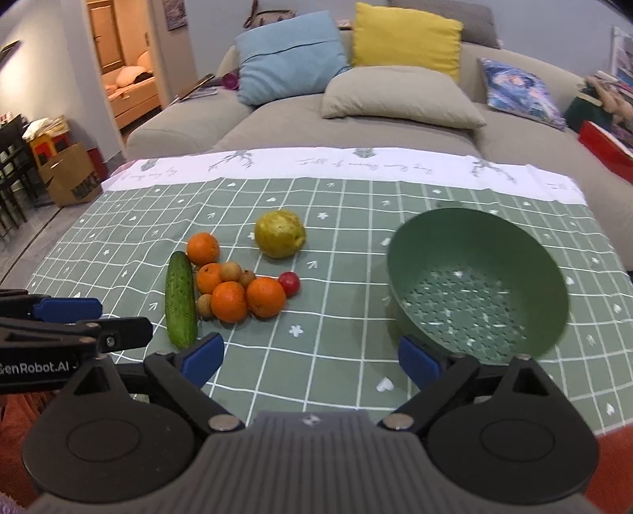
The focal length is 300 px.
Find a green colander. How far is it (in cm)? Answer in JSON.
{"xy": [473, 284], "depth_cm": 32.6}
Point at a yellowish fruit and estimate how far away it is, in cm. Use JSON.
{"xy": [280, 233], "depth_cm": 34.9}
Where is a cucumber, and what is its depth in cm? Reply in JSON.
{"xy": [181, 316], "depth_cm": 29.5}
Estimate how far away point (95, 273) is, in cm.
40.4
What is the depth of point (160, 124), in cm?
74.5
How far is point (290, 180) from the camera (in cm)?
53.6
